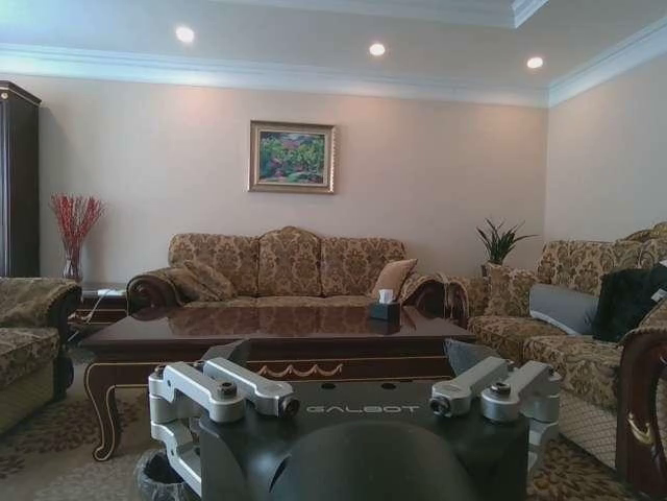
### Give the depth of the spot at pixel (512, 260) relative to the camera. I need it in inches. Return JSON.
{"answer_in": 159.5}

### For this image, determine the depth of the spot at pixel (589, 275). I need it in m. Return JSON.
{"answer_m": 2.460}

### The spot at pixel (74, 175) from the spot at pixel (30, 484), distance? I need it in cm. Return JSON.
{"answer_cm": 277.2}

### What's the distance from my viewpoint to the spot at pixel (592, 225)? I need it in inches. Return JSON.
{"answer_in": 140.2}

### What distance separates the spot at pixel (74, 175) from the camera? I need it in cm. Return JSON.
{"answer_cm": 352.3}

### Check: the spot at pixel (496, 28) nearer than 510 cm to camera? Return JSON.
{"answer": true}

